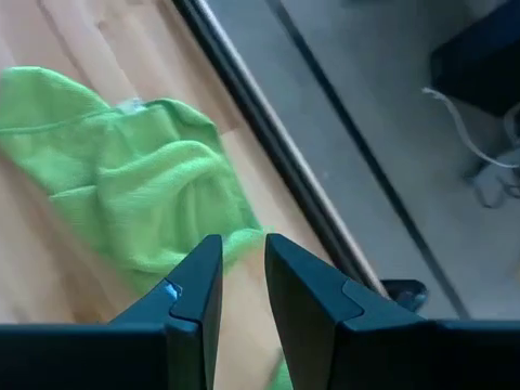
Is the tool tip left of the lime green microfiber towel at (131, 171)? no
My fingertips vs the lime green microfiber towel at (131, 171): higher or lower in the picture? The fingertips are lower in the picture.
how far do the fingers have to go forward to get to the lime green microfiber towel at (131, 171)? I'd say 18.4 cm.
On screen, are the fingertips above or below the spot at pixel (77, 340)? The fingertips appear above the spot at pixel (77, 340) in the camera image.
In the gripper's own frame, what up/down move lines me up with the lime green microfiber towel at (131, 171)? The gripper should go 3.0 cm down.
